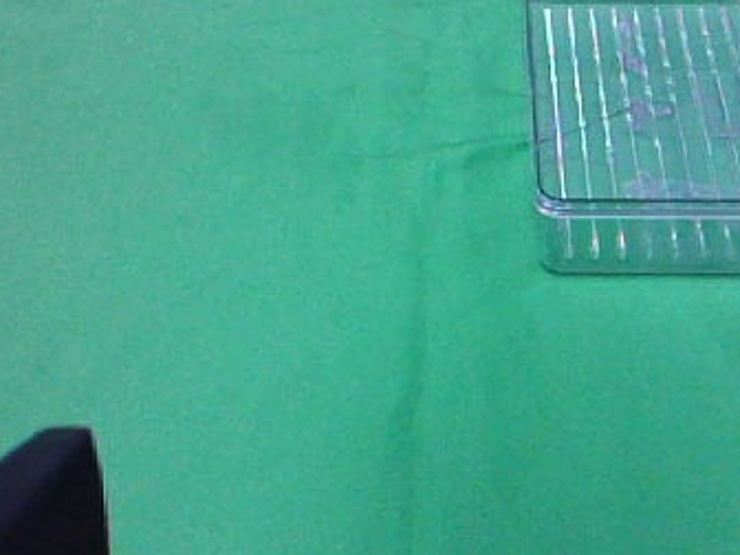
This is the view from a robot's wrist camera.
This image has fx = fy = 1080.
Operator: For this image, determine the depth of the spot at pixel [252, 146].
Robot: ~49.5 cm
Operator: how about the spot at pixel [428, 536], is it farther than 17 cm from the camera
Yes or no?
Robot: Yes
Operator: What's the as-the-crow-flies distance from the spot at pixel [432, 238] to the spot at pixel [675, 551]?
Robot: ~15.9 cm
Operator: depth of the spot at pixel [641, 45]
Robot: ~52.1 cm
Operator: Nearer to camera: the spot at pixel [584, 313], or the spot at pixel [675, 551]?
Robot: The spot at pixel [675, 551]
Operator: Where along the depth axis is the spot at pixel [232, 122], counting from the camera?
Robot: ~50.4 cm
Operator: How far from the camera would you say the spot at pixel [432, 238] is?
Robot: ~45.6 cm
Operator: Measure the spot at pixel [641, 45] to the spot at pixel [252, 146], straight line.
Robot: ~19.6 cm
